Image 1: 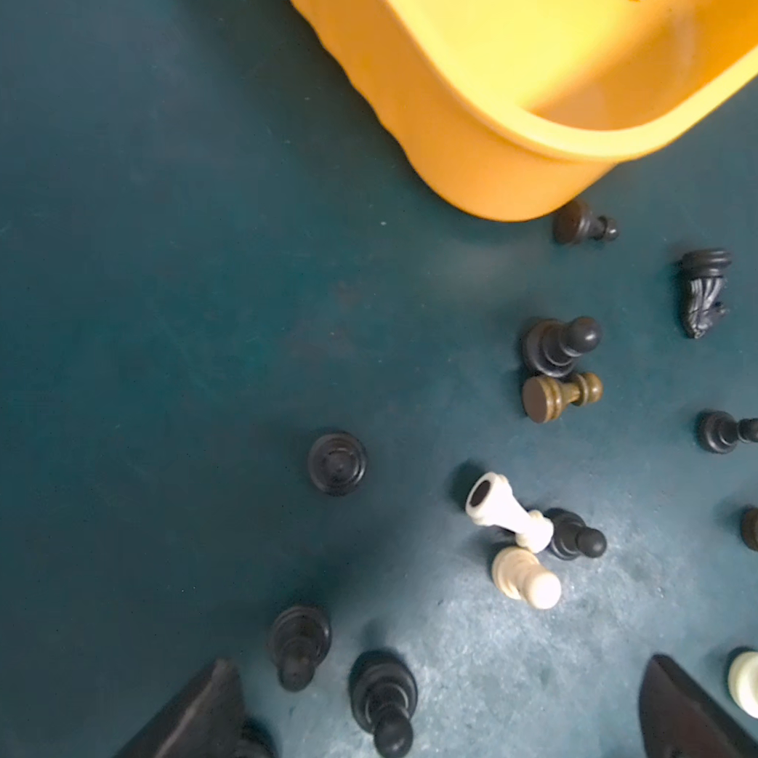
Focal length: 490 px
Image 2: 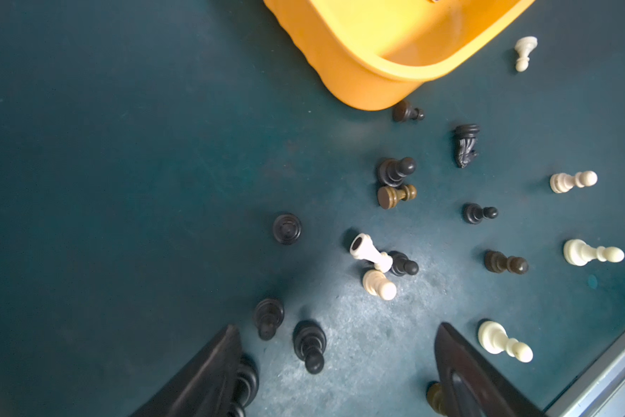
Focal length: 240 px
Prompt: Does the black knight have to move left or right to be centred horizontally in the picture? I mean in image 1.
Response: left

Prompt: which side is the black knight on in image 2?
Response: right

